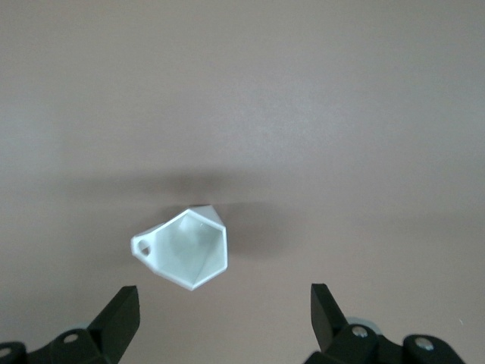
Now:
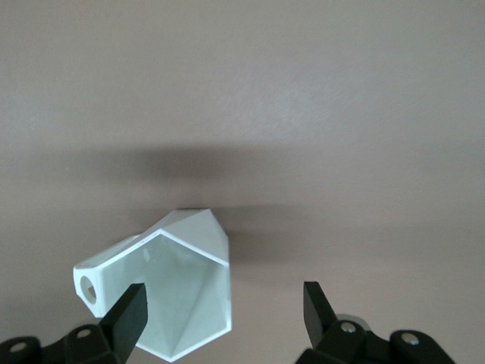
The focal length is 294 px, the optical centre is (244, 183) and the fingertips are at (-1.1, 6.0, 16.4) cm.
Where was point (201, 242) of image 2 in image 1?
[211, 218]
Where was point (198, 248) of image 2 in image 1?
[210, 220]
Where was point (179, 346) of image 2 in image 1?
[198, 278]
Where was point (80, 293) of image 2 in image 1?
[137, 251]
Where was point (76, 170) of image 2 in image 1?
[121, 182]
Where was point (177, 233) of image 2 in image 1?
[197, 212]
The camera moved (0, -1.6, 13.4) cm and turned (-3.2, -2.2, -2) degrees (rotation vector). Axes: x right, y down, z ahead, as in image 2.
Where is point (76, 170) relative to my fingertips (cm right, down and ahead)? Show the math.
Same point in image 1: (121, 182)
Lens distortion: small
With the camera's turn undone = (121, 182) rotated by (3.2, 2.2, 2) degrees = (134, 162)
Shift in x = 134 - 76 = 58 px
Pixels from centre = 134 - 244 = -110 px
Depth = (focal length * move right - pixels from centre * move ahead) / shift = (294 * 0 - (-110) * 13.4) / 58 = (0 - (-1474)) / 58 = 1474 / 58 = 25.4 cm
Right of the camera = (x - centre x) * depth / focal length = (76 - 244) * 25.4 / 294 = -14.5 cm
Down from the camera = (y - centre y) * depth / focal length = (170 - 183) * 25.4 / 294 = -1.1 cm
From the fingertips = (right, down, depth) - fingertips = (-14.5, -1.1, 25.4) - (-1.1, 6.0, 16.4) = (-13.4, -7.1, 9.0) cm
Between the fingers? no
